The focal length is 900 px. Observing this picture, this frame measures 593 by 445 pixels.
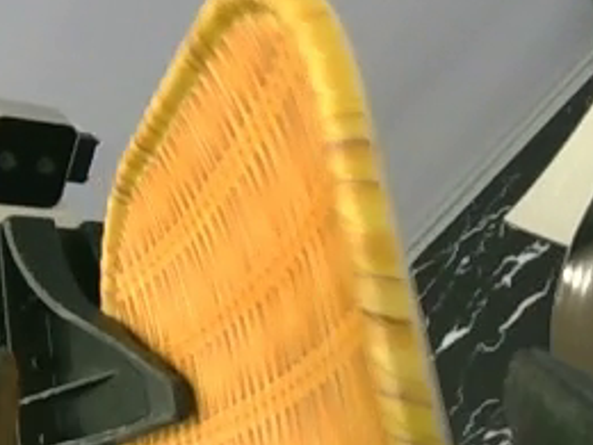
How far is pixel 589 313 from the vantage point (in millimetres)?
213

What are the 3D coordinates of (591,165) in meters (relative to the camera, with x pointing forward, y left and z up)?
(0.741, -0.242, 0.046)

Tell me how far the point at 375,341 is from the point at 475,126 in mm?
833

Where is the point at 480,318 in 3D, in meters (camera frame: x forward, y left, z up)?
(0.793, -0.162, -0.085)

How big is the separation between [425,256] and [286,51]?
0.700 metres

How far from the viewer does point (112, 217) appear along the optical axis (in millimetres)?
322

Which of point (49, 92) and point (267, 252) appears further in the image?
point (49, 92)

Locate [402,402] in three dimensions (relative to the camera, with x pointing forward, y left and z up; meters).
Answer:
(0.153, -0.018, -0.031)

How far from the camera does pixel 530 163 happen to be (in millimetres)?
873

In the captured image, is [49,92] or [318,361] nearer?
[318,361]

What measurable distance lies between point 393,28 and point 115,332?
631 millimetres

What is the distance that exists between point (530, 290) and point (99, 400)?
0.536 m

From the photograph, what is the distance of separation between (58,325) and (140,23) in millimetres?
496

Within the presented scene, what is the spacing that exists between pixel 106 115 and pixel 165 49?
0.079 m

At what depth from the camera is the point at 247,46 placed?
22.3 cm

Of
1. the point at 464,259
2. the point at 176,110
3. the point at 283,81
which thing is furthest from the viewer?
the point at 464,259

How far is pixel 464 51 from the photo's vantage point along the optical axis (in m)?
0.925

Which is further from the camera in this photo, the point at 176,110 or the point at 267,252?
the point at 176,110

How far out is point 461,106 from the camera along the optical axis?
0.949 meters

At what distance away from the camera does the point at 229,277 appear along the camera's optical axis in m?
0.266

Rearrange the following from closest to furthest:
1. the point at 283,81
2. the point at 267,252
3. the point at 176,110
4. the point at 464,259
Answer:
the point at 283,81 → the point at 267,252 → the point at 176,110 → the point at 464,259

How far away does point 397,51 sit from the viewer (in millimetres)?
894

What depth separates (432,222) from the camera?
928 mm
